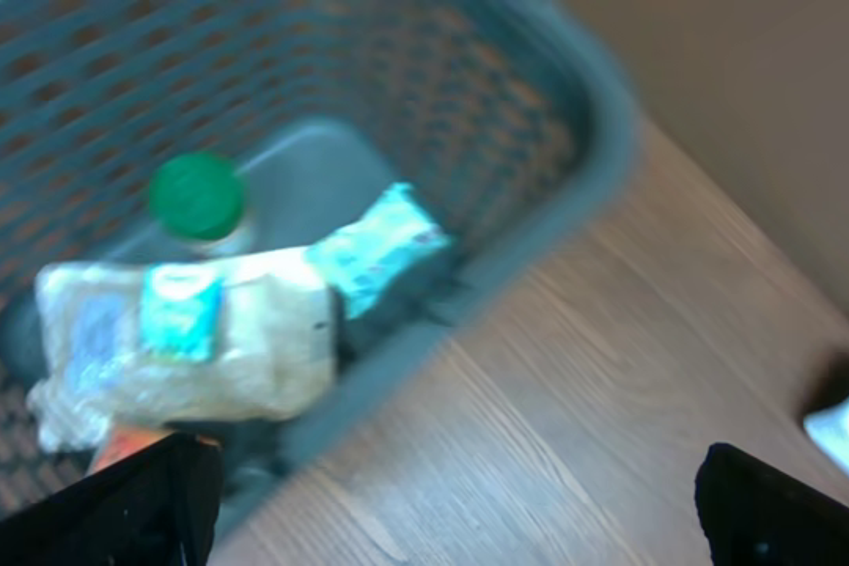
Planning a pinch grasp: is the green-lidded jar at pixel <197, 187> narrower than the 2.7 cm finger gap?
no
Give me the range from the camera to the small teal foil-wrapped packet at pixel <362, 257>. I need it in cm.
Roughly 45.2 cm from the viewpoint.
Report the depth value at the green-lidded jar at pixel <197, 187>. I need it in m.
Roughly 0.386 m from the viewpoint.
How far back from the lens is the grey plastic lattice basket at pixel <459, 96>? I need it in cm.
It's 36.2 cm away.
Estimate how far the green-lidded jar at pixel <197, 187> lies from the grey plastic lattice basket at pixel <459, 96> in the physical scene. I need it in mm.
I'd say 209 mm.
